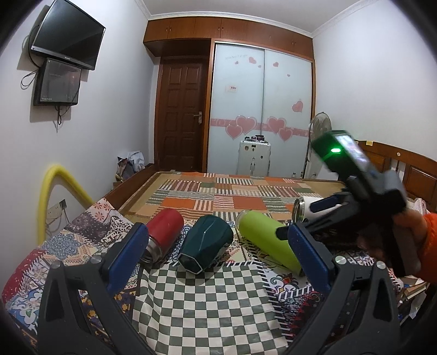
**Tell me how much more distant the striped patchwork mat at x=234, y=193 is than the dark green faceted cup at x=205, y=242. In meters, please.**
0.802 m

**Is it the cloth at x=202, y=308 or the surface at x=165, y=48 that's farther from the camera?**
the surface at x=165, y=48

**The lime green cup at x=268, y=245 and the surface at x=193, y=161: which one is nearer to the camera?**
the lime green cup at x=268, y=245

